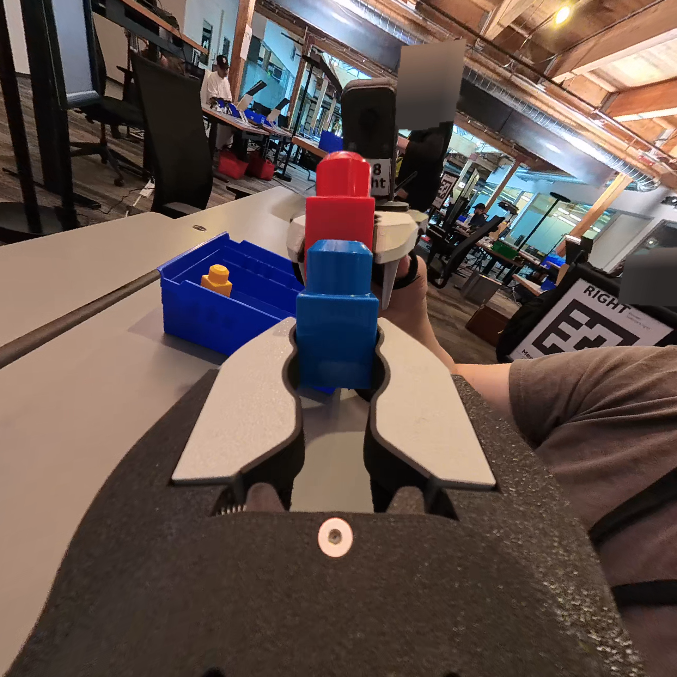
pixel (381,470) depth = 2.9 in
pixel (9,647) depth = 6.6 in
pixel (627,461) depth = 11.1 in
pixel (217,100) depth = 145.8 in
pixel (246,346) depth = 4.1 in
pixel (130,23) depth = 65.1 in
